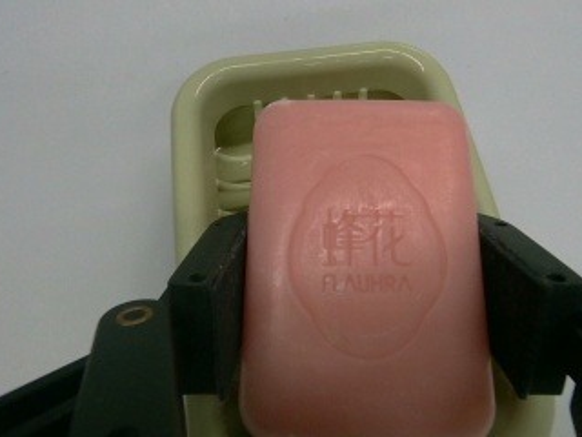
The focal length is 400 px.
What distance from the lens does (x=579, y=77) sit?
154 millimetres

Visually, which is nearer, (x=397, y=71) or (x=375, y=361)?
(x=375, y=361)

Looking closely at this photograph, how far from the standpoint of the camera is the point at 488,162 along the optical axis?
0.14 meters

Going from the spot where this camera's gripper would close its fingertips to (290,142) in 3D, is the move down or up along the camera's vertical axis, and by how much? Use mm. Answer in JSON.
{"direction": "up", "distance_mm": 24}

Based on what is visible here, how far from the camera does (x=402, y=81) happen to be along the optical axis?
0.406ft

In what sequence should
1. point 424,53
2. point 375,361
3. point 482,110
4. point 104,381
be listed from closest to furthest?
point 104,381 → point 375,361 → point 424,53 → point 482,110

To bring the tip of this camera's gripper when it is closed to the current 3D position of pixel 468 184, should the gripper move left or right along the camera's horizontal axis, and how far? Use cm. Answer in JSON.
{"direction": "right", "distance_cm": 2.2}

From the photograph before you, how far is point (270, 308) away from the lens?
7.9cm

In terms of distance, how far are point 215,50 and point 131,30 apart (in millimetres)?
37

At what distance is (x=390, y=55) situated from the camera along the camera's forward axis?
120mm

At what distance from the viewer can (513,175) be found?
5.50 inches

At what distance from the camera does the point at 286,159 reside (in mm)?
85

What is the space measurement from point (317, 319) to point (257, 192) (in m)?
0.03

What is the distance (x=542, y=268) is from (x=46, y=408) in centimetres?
8.7

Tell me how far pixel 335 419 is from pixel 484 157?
112 mm

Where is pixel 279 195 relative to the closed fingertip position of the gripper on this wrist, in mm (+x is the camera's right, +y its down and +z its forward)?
(-19, -12, -29)

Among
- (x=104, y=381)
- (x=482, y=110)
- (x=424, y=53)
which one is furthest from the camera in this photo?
(x=482, y=110)

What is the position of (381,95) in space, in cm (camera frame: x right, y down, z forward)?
(3.0, -4.1, 13.1)

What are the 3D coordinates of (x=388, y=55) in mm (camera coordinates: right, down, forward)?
(30, -50, 120)

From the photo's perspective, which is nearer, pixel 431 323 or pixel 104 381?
pixel 104 381

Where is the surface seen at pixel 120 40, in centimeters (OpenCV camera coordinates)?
(-6.9, -7.2, 16.5)

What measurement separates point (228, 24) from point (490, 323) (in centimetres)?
15.1

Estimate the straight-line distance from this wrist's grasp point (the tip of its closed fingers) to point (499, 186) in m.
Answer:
0.07

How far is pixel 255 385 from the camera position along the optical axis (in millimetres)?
77

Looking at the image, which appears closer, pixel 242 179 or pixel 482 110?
pixel 242 179

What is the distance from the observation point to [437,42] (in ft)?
0.53
